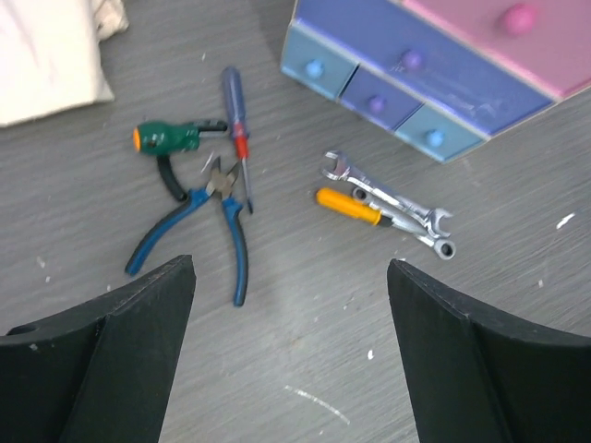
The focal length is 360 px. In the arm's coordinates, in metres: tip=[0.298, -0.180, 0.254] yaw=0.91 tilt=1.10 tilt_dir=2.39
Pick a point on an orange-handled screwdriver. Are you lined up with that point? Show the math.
Orange-handled screwdriver: pixel (346, 205)
Going straight down, the gripper lands at: (250, 286)
Error right in the picture ≈ 0.098 m
Error up in the picture ≈ 0.088 m
Picture right, in the arm's axes = (cos(yaw), sin(yaw)) = (cos(0.91), sin(0.91)) = (0.614, 0.790)
Picture up, in the arm's axes = (-sin(yaw), cos(yaw)) = (-0.790, 0.614)
Move = error right * picture right + error up * picture up = 0.098 * (0.614, 0.790) + 0.088 * (-0.790, 0.614) = (-0.009, 0.131) m
New position = tip + move = (0.298, -0.180) + (-0.009, 0.131) = (0.289, -0.049) m
Length of the move = sqrt((-0.009)^2 + 0.131^2) = 0.131 m
Lined up (within 0.02 m)? 0.131 >= 0.02, so no
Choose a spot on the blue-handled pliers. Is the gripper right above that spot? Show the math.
Blue-handled pliers: pixel (236, 238)
Going straight down, the gripper lands at: (250, 286)
Error right in the picture ≈ -0.017 m
Error up in the picture ≈ 0.046 m
Picture right, in the arm's axes = (cos(yaw), sin(yaw)) = (cos(0.91), sin(0.91)) = (0.614, 0.790)
Picture up, in the arm's axes = (-sin(yaw), cos(yaw)) = (-0.790, 0.614)
Move = error right * picture right + error up * picture up = -0.017 * (0.614, 0.790) + 0.046 * (-0.790, 0.614) = (-0.047, 0.015) m
New position = tip + move = (0.298, -0.180) + (-0.047, 0.015) = (0.251, -0.165) m
Length of the move = sqrt((-0.047)^2 + 0.015^2) = 0.049 m
Lined up (within 0.02 m)? 0.049 >= 0.02, so no
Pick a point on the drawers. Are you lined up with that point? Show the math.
Drawers: pixel (369, 102)
Going straight down, the gripper lands at: (250, 286)
Error right in the picture ≈ 0.122 m
Error up in the picture ≈ 0.204 m
Picture right, in the arm's axes = (cos(yaw), sin(yaw)) = (cos(0.91), sin(0.91)) = (0.614, 0.790)
Picture up, in the arm's axes = (-sin(yaw), cos(yaw)) = (-0.790, 0.614)
Move = error right * picture right + error up * picture up = 0.122 * (0.614, 0.790) + 0.204 * (-0.790, 0.614) = (-0.086, 0.222) m
New position = tip + move = (0.298, -0.180) + (-0.086, 0.222) = (0.212, 0.042) m
Length of the move = sqrt((-0.086)^2 + 0.222^2) = 0.238 m
Lined up (within 0.02 m)? 0.238 >= 0.02, so no
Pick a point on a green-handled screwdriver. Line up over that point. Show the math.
Green-handled screwdriver: pixel (166, 138)
Going straight down, the gripper lands at: (250, 286)
Error right in the picture ≈ -0.089 m
Error up in the picture ≈ 0.136 m
Picture right, in the arm's axes = (cos(yaw), sin(yaw)) = (cos(0.91), sin(0.91)) = (0.614, 0.790)
Picture up, in the arm's axes = (-sin(yaw), cos(yaw)) = (-0.790, 0.614)
Move = error right * picture right + error up * picture up = -0.089 * (0.614, 0.790) + 0.136 * (-0.790, 0.614) = (-0.162, 0.013) m
New position = tip + move = (0.298, -0.180) + (-0.162, 0.013) = (0.136, -0.167) m
Length of the move = sqrt((-0.162)^2 + 0.013^2) = 0.163 m
Lined up before the move (within 0.02 m)? 0.163 >= 0.02, so no
